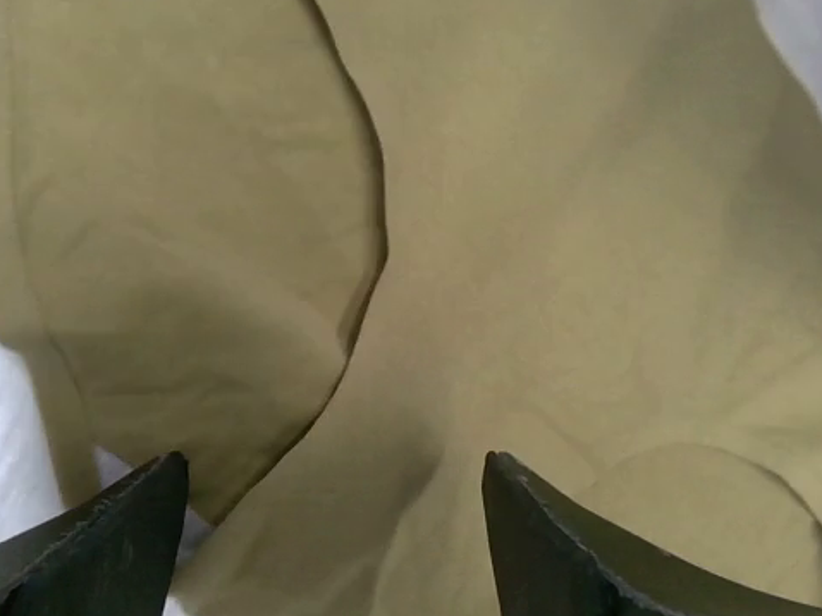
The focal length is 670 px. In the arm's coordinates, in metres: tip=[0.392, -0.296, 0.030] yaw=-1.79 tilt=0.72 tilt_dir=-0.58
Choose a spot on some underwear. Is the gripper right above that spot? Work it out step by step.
Underwear: at (552, 240)
Spot straight below the gripper: (323, 442)
Error right in the image ≈ 0.062 m
Error up in the image ≈ 0.048 m
Image right, in the arm's axes = (cos(yaw), sin(yaw)) = (cos(-1.79), sin(-1.79)) = (-0.217, -0.976)
Image up, in the arm's axes = (-sin(yaw), cos(yaw)) = (0.976, -0.217)
Move = error right × image right + error up × image up = 0.062 × (-0.217, -0.976) + 0.048 × (0.976, -0.217) = (0.033, -0.071) m
New position = tip + move = (0.392, -0.296) + (0.033, -0.071) = (0.425, -0.367) m
Length of the move = √(0.033² + (-0.071)²) = 0.078 m
Lined up (within 0.02 m)? 0.078 ≥ 0.02, so no
